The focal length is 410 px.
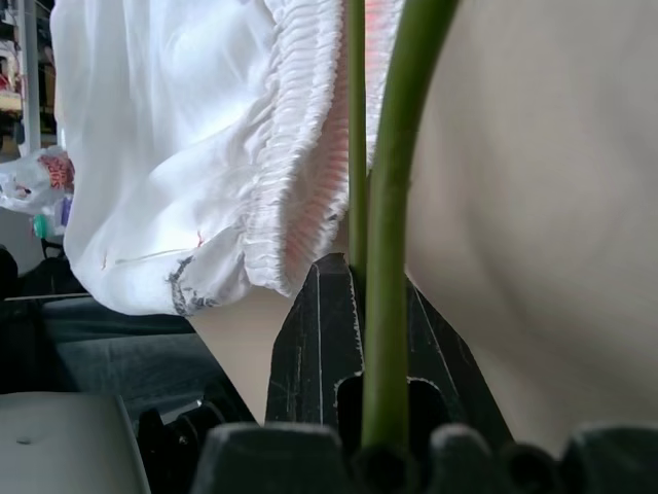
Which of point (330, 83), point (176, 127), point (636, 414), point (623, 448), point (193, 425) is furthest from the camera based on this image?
point (193, 425)

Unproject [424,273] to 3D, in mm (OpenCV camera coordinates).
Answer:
(28, 8, 116)

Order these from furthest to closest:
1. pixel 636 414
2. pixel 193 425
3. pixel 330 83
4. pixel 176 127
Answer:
pixel 193 425 → pixel 176 127 → pixel 330 83 → pixel 636 414

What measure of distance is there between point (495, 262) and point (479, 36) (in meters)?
0.06

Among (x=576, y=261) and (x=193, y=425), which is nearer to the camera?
(x=576, y=261)

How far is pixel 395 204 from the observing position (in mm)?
60

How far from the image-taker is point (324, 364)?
0.06 meters

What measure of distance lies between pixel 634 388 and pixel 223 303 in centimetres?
11.9

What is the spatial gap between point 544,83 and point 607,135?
1.8cm

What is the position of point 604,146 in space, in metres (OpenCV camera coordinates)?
(0.057, -0.020, 0.083)

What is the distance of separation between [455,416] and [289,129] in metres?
0.10

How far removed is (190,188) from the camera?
0.17 meters

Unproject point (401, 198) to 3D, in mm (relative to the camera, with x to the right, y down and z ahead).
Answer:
(11, -7, 61)

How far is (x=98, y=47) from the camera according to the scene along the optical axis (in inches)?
10.73

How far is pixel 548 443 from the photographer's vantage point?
9.4 centimetres

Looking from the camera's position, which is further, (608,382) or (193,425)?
(193,425)

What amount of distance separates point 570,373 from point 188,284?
12.1 cm

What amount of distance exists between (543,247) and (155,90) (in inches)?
8.45

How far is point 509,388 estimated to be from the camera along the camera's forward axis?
100mm

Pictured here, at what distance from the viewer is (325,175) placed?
12.8 centimetres

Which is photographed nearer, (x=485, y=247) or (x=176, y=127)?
(x=485, y=247)

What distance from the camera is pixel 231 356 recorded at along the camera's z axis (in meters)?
0.21

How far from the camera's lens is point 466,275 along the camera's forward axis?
0.11 meters
